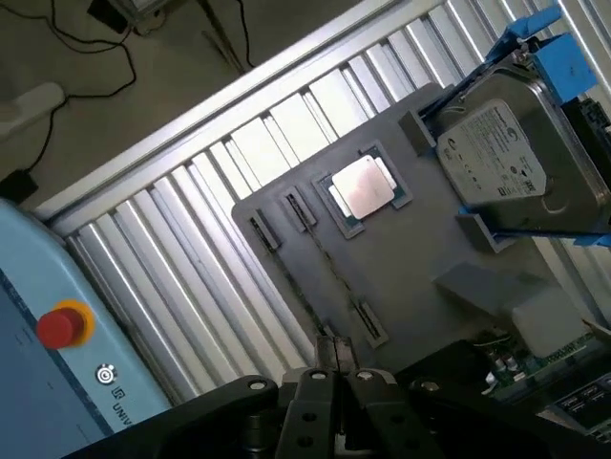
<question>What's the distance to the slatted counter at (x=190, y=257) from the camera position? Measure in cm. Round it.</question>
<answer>34 cm</answer>
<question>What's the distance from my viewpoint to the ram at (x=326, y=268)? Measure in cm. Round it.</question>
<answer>32 cm</answer>
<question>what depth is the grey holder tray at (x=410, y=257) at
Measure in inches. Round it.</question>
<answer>13 in</answer>
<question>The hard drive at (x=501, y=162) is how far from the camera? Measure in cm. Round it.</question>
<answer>23 cm</answer>
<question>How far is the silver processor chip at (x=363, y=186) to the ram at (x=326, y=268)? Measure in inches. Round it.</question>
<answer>3 in</answer>
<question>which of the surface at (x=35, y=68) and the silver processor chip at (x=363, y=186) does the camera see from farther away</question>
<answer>The surface at (x=35, y=68)</answer>
